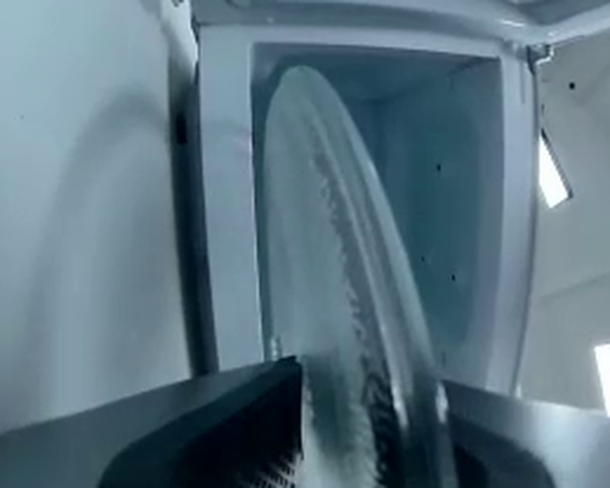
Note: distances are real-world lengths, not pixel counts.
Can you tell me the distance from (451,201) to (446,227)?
29 millimetres

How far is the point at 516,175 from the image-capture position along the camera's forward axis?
225 mm

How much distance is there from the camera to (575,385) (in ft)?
8.718

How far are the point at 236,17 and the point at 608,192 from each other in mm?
3139

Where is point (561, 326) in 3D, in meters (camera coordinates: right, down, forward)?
(2.290, 0.826, 2.822)

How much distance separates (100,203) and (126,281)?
0.035m

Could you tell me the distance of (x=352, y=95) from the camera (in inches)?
15.95

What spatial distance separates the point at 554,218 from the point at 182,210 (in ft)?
11.247

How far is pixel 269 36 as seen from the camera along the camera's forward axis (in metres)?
0.176

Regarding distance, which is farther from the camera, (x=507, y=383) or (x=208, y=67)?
(x=507, y=383)

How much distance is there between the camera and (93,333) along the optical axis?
0.096 meters

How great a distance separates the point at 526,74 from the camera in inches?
8.20

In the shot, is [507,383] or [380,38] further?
[507,383]

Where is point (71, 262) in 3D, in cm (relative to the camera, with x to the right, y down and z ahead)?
(-6.0, 0.7, 8.5)

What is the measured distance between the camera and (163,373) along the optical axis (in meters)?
0.166

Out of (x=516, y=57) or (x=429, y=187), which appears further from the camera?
(x=429, y=187)

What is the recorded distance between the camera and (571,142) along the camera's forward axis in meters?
2.444

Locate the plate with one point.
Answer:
(354, 446)
